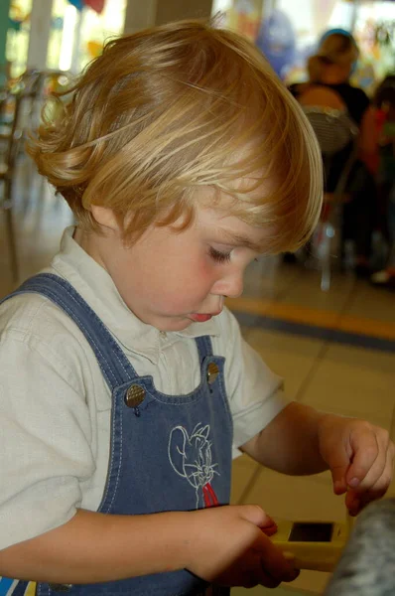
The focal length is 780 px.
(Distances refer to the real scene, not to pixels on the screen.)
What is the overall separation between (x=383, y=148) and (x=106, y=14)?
4.29 meters

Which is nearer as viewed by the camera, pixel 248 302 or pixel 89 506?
pixel 89 506

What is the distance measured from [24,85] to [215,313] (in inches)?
129

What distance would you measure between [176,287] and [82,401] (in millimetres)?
146

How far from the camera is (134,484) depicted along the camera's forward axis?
78cm

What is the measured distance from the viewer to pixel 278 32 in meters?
8.04

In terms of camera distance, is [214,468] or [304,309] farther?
[304,309]

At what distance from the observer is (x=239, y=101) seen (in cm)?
77

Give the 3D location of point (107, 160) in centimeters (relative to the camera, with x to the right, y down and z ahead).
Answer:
(-9, -14, 78)

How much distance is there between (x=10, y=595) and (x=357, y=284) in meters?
3.72

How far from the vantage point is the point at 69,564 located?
2.24ft

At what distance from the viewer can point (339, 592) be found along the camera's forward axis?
22 centimetres

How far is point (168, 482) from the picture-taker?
2.68 ft

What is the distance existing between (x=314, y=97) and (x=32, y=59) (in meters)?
4.22

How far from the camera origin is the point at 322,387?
93.4 inches

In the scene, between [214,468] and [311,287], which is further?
[311,287]

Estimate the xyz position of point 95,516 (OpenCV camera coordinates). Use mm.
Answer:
(-91, 196, 703)

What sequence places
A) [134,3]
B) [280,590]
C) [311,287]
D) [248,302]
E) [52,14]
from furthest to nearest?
[52,14] → [134,3] → [311,287] → [248,302] → [280,590]

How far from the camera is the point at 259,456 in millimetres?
1006

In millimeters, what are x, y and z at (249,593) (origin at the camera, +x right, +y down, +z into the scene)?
(65, 369, 976)

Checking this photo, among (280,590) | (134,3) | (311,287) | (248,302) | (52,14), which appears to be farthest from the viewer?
(52,14)

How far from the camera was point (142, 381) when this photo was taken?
805 millimetres

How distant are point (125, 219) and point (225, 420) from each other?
285mm
